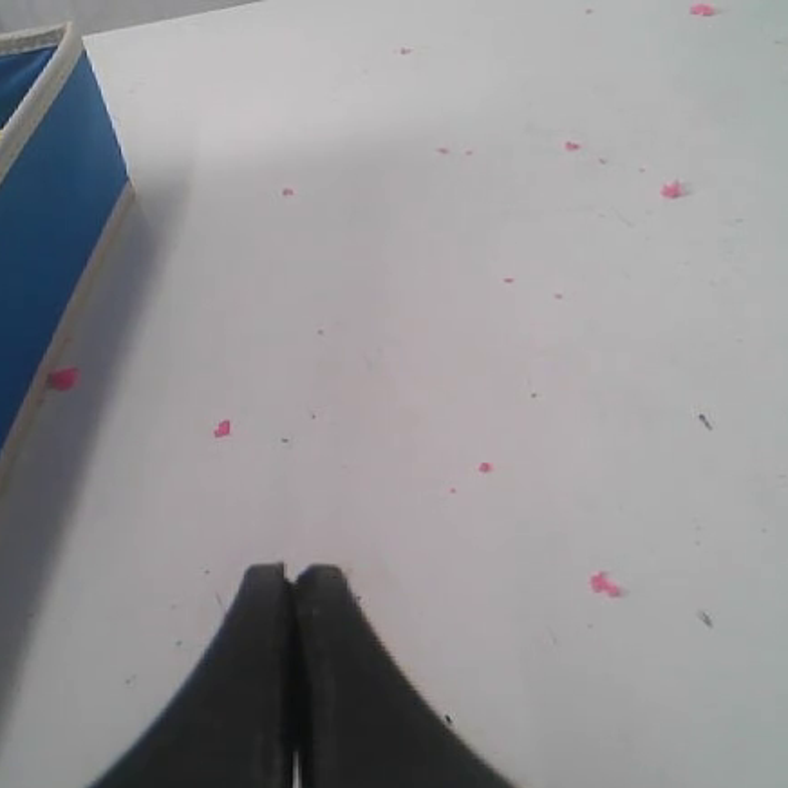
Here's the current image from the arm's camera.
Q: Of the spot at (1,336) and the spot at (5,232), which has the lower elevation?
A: spot at (1,336)
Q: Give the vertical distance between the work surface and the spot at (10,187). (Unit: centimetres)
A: 7.4
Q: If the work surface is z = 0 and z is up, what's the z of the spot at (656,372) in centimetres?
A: 0.0
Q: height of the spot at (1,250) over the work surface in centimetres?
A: 5.9
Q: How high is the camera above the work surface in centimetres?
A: 23.1
